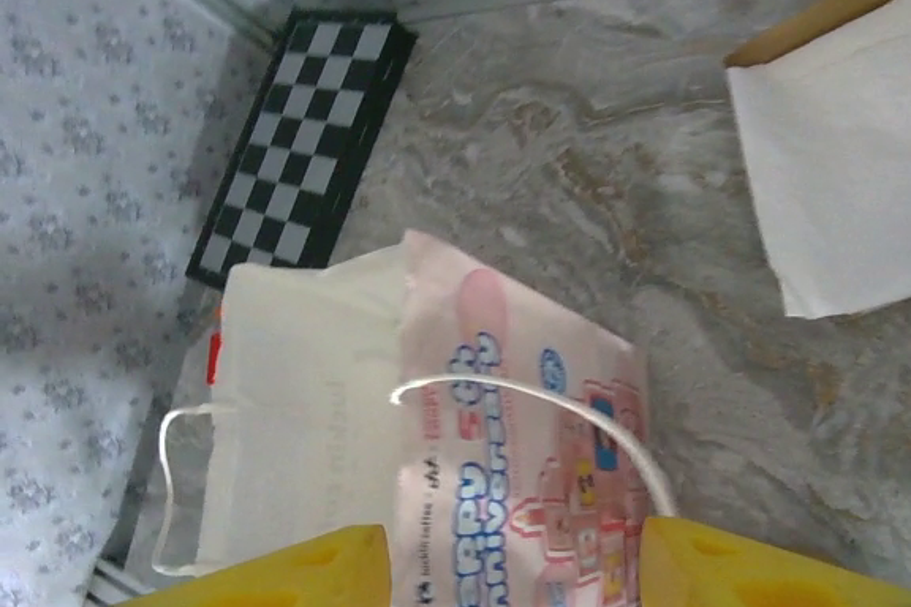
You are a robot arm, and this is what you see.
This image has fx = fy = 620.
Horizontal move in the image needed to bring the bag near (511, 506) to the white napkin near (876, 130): right.
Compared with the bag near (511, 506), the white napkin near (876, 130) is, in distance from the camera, farther.
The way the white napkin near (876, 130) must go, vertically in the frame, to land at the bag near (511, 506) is down.
